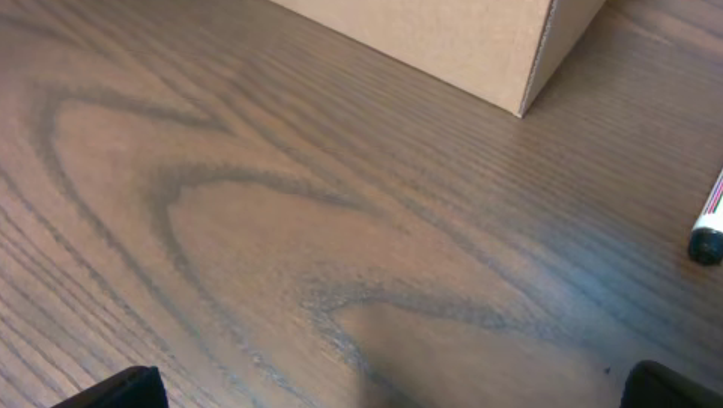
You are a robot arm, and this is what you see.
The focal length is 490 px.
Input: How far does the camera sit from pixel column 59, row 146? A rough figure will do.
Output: Roughly 10 in.
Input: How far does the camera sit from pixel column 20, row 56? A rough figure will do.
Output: Roughly 11 in.
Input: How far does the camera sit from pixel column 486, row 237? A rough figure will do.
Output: Roughly 8 in.
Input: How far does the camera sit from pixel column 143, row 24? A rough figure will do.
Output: Roughly 12 in.
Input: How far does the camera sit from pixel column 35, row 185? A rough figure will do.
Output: Roughly 9 in.
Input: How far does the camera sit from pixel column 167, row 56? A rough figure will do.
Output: Roughly 11 in.
